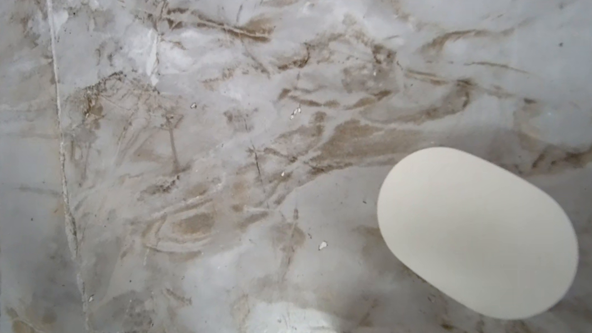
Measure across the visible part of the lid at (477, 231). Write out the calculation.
Actual span: about 4.0 cm
Edge pixels: (443, 292), (511, 173)
Span in pixels = sqrt((511 - 443)^2 + (292 - 173)^2) = 137 px
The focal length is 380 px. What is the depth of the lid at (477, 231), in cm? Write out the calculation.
Distance = focal length * actual span / span in pixels = 380 * 4.0 / 137 = 11.1 cm
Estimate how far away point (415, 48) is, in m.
0.156
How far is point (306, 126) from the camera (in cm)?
17.5
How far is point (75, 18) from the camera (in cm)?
26.8
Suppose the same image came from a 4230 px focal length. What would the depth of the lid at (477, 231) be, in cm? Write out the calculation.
Distance = focal length * actual span / span in pixels = 4230 * 4.0 / 137 = 123.5 cm
